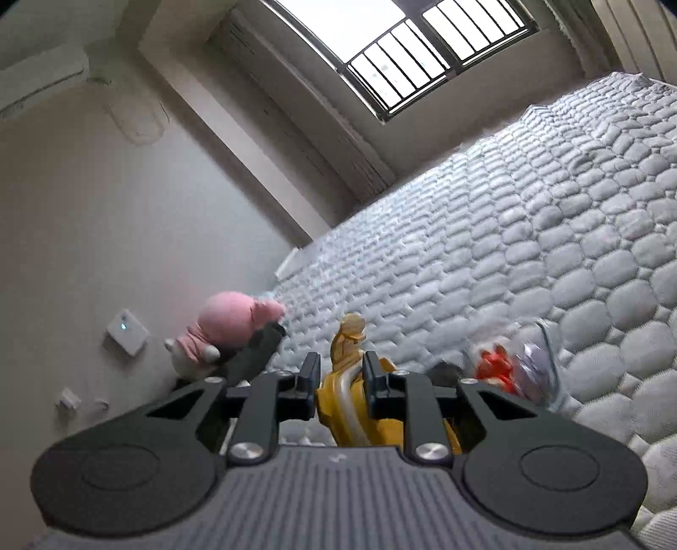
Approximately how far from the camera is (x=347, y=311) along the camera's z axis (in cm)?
81.2

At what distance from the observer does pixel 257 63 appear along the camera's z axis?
188.9 cm

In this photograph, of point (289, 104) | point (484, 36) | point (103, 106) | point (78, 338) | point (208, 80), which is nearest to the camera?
point (78, 338)

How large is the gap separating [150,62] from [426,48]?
1.808 metres

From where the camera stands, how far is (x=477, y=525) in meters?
0.036

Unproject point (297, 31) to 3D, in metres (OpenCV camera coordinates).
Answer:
(-0.289, -1.809, 1.698)

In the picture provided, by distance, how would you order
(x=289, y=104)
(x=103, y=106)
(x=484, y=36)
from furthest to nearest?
(x=289, y=104)
(x=484, y=36)
(x=103, y=106)

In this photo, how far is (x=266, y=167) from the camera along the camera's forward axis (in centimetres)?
182.6

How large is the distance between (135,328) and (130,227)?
48.1 cm

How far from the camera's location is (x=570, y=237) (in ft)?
1.370

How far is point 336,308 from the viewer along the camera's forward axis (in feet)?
2.856

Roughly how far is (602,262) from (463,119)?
1842 millimetres

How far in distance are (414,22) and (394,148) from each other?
0.971 meters

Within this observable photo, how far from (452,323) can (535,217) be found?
283mm

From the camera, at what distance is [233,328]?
1.073m

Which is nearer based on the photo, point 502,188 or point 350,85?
point 502,188

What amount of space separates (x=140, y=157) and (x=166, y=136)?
0.235 metres

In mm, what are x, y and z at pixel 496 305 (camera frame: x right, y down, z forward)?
(248, 33, 448)

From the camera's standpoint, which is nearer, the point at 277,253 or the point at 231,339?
the point at 231,339

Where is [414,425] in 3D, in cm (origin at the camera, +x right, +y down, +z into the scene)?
(1.7, 3.2, 6.5)

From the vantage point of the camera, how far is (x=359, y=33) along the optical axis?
1.681 m

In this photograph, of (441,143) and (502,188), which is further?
(441,143)

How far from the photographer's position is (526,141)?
2.635 ft
